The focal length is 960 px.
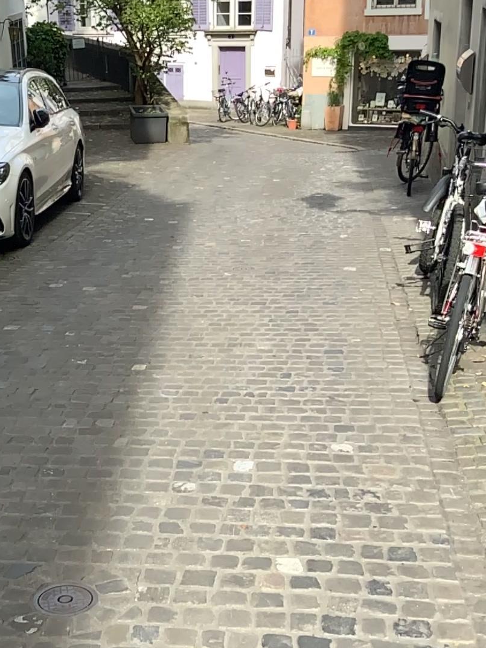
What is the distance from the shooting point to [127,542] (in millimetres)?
3084

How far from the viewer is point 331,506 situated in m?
3.35

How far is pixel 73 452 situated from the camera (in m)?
3.75

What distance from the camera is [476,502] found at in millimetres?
3368

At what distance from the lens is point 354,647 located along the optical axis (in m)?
2.57

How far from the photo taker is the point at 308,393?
4.39 meters

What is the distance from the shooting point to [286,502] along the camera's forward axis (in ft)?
11.1

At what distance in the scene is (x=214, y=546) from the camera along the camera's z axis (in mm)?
3066
